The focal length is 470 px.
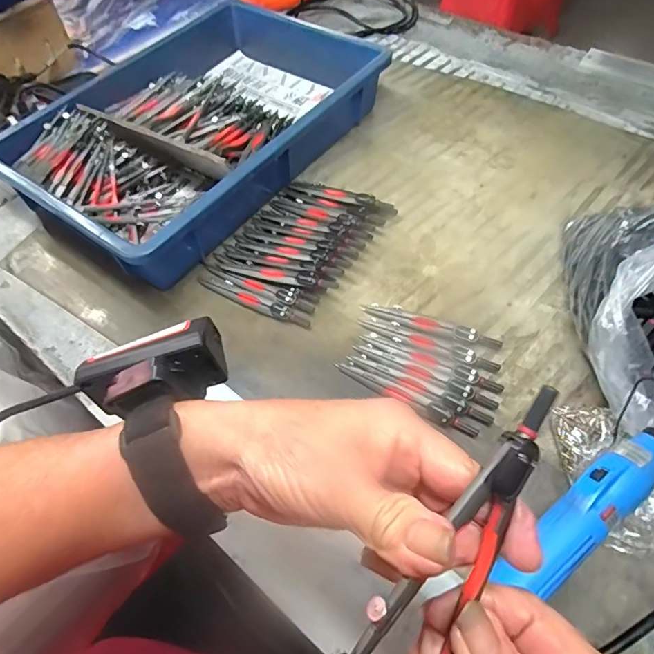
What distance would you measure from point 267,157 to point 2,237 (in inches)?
12.88

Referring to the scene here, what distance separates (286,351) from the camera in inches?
17.99

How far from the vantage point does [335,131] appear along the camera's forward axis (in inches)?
23.45

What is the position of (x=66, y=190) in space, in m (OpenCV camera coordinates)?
(-0.295, -0.154, 0.524)

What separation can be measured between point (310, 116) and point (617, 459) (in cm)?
43.9

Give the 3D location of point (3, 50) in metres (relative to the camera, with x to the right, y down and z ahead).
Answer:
(-0.467, -0.398, 0.663)

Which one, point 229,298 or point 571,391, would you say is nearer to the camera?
point 571,391

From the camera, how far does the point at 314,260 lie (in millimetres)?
472

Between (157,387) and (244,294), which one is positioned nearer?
(157,387)

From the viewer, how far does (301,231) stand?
0.510 m

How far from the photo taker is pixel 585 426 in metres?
0.382

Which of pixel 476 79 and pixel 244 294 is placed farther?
pixel 476 79

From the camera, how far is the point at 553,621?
18.1 cm

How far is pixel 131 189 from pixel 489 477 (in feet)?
1.697

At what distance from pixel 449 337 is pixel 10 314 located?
0.444 meters

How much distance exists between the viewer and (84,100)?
0.585m

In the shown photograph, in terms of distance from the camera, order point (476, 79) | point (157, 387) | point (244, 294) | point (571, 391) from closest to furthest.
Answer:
point (157, 387)
point (571, 391)
point (244, 294)
point (476, 79)

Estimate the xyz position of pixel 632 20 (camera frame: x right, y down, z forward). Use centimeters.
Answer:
(140.5, -141.0, 221.7)

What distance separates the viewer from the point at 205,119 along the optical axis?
0.557 metres

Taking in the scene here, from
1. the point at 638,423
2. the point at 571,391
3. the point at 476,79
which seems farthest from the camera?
the point at 476,79

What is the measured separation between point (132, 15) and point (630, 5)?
2351 mm

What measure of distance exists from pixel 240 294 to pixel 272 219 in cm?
10.6

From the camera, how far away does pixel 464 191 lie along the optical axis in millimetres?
562
